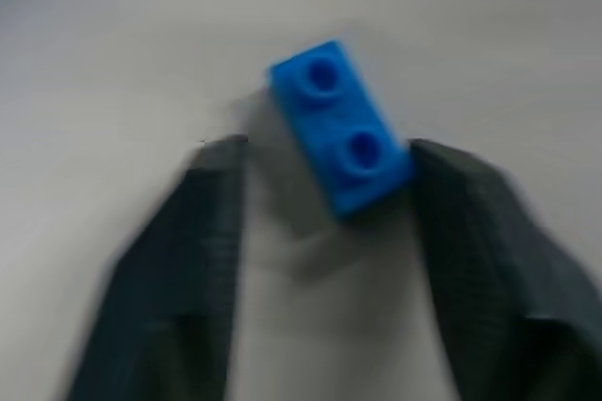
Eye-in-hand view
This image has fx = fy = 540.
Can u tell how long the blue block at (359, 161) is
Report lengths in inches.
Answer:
1.2
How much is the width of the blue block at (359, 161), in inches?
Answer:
0.6
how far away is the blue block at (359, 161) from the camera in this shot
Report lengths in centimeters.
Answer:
9.8
